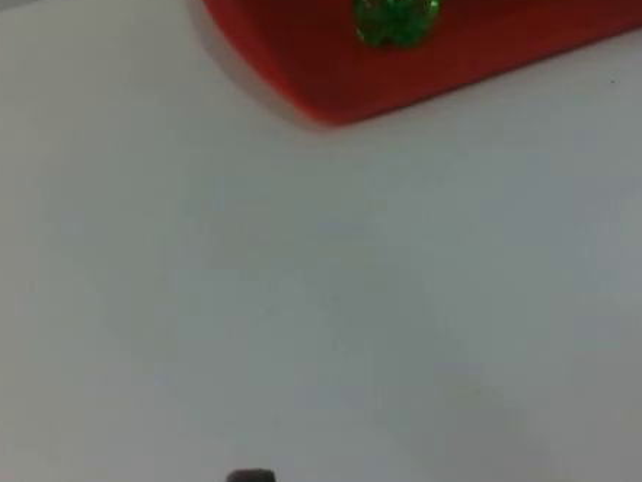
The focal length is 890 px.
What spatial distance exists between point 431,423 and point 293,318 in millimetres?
100

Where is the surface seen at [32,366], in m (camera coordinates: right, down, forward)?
(-0.158, 0.069, 0.486)

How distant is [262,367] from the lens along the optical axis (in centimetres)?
47.9

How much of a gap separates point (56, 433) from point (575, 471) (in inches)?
10.29

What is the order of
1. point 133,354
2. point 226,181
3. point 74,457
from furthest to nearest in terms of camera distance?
point 226,181
point 133,354
point 74,457

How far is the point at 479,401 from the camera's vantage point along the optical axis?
1.507 feet

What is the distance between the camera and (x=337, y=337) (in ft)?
1.608

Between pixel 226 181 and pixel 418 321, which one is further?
pixel 226 181

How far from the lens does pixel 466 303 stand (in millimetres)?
503

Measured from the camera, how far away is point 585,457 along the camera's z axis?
17.16 inches

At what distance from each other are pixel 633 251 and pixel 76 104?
387 millimetres

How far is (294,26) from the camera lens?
2.225 feet

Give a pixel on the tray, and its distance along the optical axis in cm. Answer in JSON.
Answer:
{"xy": [309, 60], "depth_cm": 65.1}

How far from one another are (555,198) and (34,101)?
36.7 cm

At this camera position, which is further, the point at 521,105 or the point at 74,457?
the point at 521,105

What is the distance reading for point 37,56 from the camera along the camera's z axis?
26.70 inches

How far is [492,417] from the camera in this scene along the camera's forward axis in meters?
0.453

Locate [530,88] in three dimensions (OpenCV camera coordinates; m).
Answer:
(0.144, -0.105, 0.627)
